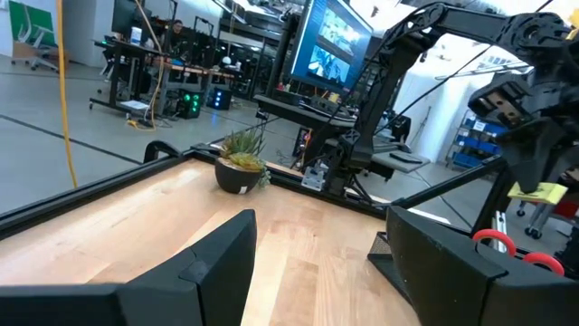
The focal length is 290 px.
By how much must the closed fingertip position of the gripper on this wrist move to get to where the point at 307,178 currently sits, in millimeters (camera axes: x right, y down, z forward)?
(29, 15, 650)

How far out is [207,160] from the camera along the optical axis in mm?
728

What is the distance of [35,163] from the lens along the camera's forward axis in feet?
7.004

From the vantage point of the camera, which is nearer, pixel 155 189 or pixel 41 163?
pixel 155 189

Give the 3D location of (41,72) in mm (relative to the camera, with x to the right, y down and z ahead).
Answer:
(-4032, -1491, 4650)

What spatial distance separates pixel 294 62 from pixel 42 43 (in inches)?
211.12

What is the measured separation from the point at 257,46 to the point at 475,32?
16.465 ft

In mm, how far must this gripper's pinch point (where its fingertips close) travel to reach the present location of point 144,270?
302

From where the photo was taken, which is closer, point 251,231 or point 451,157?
point 251,231

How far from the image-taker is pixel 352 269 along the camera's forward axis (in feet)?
1.512

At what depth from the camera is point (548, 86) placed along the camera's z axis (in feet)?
1.147

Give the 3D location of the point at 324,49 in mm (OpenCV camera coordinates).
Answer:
(149, -537, 1348)

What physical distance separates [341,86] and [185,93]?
335.3cm

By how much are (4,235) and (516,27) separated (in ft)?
2.238

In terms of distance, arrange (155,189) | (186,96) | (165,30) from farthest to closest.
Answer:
(186,96) > (165,30) > (155,189)

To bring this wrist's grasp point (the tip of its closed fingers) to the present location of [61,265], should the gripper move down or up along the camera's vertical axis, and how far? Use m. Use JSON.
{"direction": "down", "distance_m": 0.086}

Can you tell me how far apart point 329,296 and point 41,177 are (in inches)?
93.31

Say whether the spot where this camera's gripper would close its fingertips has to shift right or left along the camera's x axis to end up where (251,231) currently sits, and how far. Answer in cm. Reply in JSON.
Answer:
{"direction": "left", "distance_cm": 2.3}

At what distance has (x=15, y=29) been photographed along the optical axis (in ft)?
14.081

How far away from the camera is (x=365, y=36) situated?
168.4 cm

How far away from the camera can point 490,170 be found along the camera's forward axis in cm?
65.4

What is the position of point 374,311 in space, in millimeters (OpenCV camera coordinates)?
(106, 189, 376)

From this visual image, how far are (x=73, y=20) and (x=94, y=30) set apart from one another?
0.350 m

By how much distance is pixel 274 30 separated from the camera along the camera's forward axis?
4960mm

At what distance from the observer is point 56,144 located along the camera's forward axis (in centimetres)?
254.1

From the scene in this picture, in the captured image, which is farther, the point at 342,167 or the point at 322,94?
the point at 322,94

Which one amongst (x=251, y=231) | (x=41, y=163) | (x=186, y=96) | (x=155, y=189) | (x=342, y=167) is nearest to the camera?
(x=251, y=231)
